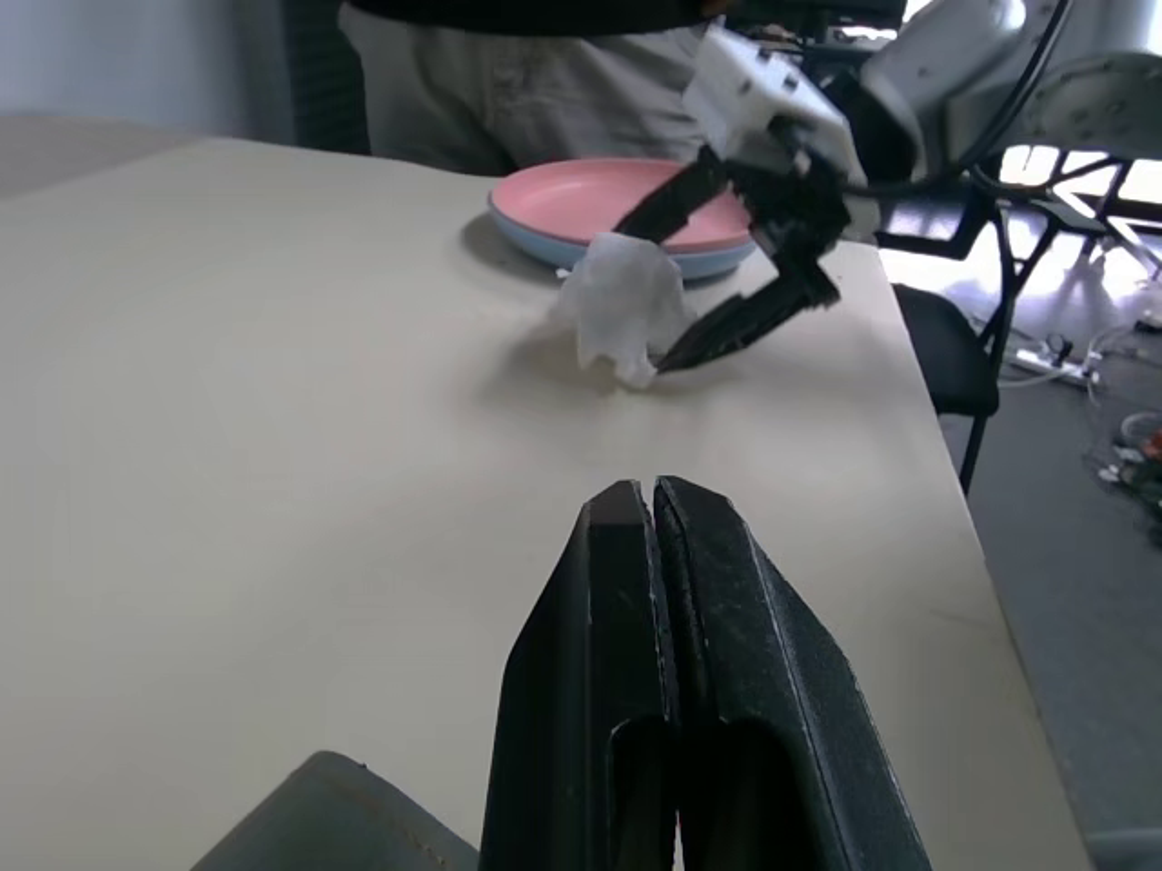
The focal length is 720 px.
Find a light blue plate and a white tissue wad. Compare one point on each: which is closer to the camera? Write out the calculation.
Light blue plate: at (554, 253), depth ≈ 42.7 cm
White tissue wad: at (623, 300), depth ≈ 33.1 cm
Compare the depths: 33.1 < 42.7
Closer: white tissue wad
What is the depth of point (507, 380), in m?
0.34
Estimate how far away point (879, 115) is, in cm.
30.7
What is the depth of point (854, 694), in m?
0.06
